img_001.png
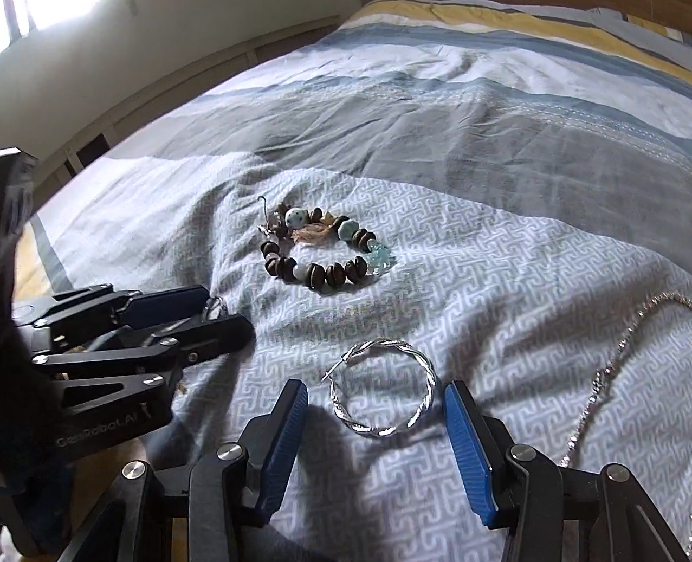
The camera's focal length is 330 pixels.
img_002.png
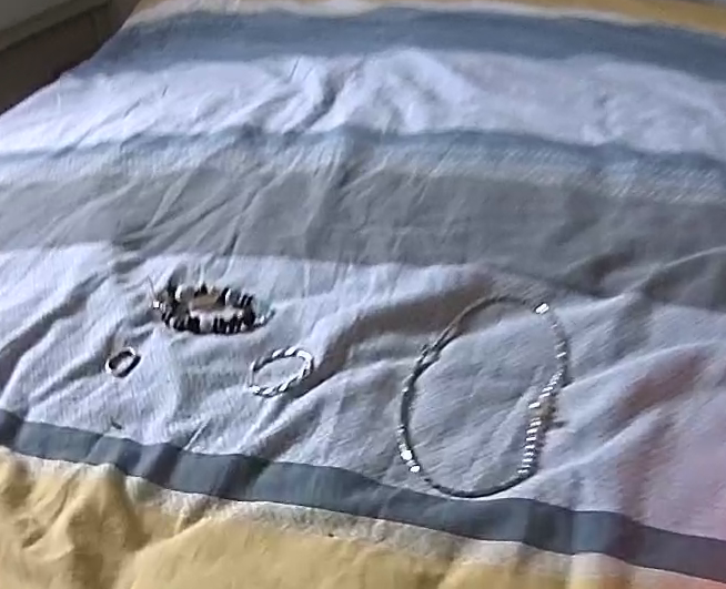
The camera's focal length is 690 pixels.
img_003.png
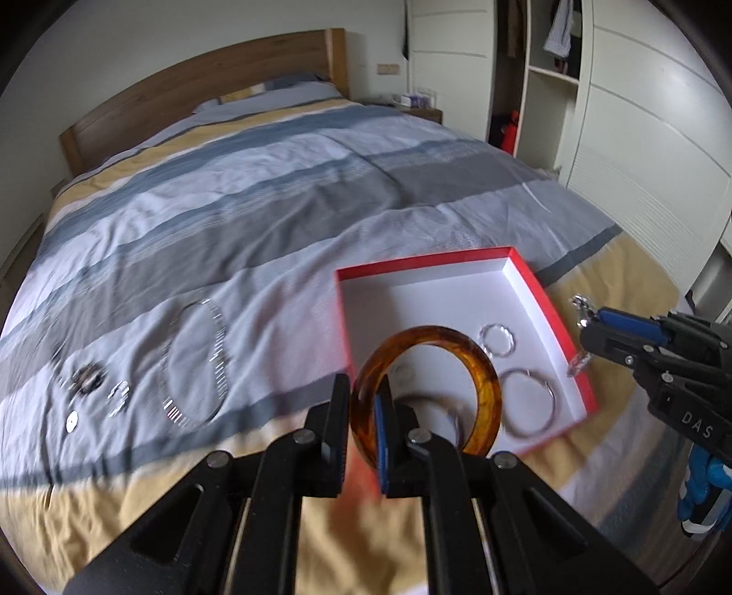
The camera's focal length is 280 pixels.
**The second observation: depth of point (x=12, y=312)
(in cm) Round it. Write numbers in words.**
forty-eight centimetres

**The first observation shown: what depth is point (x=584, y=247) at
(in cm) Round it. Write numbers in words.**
thirteen centimetres

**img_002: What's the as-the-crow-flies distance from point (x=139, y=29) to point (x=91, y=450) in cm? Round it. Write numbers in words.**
one hundred twenty-five centimetres

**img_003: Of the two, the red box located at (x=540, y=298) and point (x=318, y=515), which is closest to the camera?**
point (x=318, y=515)

